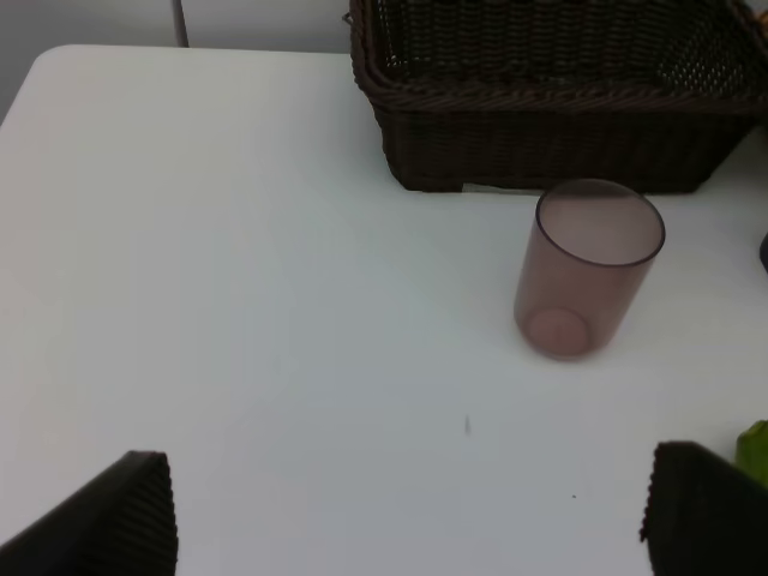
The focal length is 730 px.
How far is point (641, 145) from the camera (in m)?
0.50
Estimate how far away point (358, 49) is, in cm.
48.6
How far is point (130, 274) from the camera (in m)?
0.47
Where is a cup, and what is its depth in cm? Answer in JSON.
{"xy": [588, 270], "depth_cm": 37.7}
